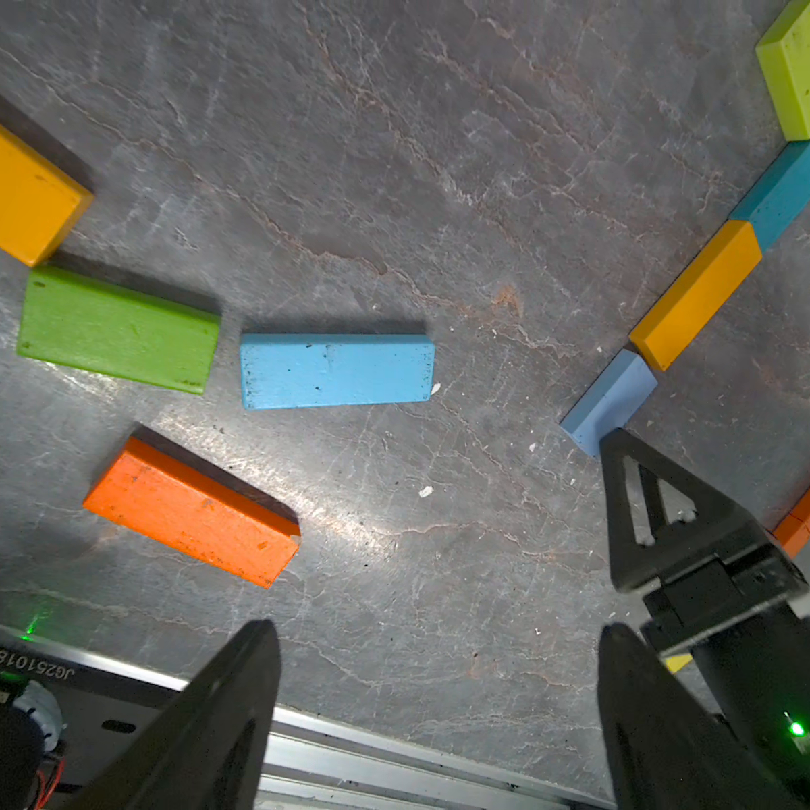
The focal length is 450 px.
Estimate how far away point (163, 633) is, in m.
0.232
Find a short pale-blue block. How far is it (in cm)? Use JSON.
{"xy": [607, 399], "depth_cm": 27.2}
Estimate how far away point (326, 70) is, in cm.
17.7
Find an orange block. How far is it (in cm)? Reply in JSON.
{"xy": [191, 519], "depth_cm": 20.2}
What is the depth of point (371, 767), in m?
0.329
